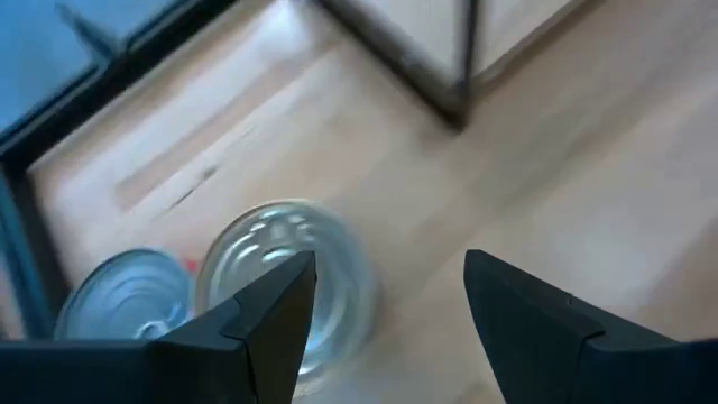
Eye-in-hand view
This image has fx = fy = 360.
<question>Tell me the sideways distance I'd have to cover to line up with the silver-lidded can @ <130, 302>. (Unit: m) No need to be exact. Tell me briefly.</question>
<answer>Roughly 0.13 metres left for the silver-lidded can @ <130, 302>.</answer>
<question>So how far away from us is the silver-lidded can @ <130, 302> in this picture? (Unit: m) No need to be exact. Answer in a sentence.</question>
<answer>Its depth is about 0.19 metres.</answer>
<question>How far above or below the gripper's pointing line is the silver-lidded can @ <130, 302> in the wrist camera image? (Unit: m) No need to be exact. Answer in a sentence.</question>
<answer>Moving 0.06 metres down aligns it.</answer>
